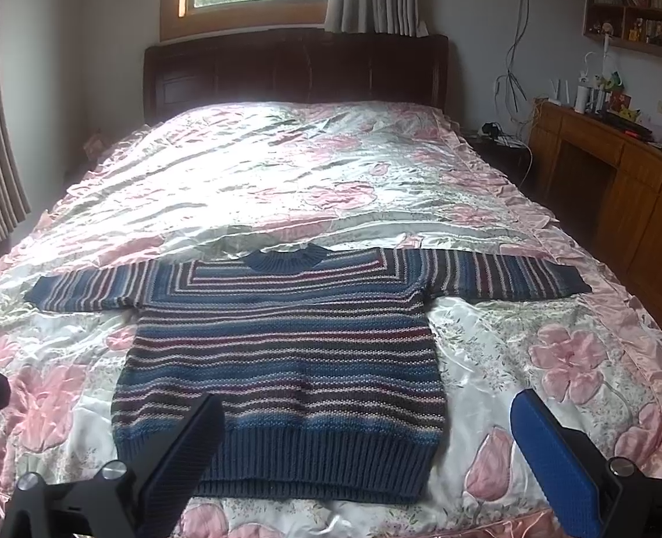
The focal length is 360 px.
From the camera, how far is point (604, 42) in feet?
5.312

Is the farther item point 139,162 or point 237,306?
point 139,162

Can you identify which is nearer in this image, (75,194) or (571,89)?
(75,194)

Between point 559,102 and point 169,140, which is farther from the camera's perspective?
point 559,102

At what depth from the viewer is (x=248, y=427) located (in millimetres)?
428

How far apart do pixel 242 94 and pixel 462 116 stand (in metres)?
1.379

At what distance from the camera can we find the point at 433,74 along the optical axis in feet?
6.021

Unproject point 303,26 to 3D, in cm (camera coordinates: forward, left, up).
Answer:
(173.7, 19.2, 141.4)

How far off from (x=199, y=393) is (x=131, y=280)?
0.376 meters

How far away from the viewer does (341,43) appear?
1750mm

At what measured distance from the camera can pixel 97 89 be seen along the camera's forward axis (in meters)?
1.764

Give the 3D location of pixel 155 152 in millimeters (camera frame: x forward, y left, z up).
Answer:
(1399, 786, 524)

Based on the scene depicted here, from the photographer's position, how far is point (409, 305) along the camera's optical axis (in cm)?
61.3

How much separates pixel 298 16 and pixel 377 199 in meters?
1.516

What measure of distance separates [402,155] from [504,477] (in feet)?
3.912

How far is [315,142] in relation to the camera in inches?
57.69

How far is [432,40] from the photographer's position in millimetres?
1739
